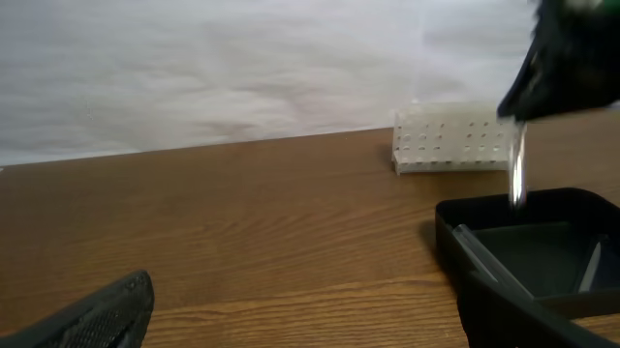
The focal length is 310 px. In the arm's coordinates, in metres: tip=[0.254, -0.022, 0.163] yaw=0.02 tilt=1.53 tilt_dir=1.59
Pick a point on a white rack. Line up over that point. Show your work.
White rack: at (450, 140)
Going straight down, the gripper lands: below the image
Error right in the image ≈ 0.192 m
Error up in the image ≈ 0.377 m
Image right, in the arm's axes = (cos(yaw), sin(yaw)) = (cos(0.02), sin(0.02)) = (1.000, 0.020)
Image up, in the arm's axes = (-sin(yaw), cos(yaw)) = (-0.020, 1.000)
Move = error right * image right + error up * image up = 0.192 * (1.000, 0.020) + 0.377 * (-0.020, 1.000) = (0.184, 0.381) m
New position = tip + move = (0.254, -0.022) + (0.184, 0.381) = (0.438, 0.359) m
Distance to move = sqrt(0.184^2 + 0.381^2) = 0.423 m
Lined up to begin with (within 0.02 m)? 0.423 >= 0.02, so no
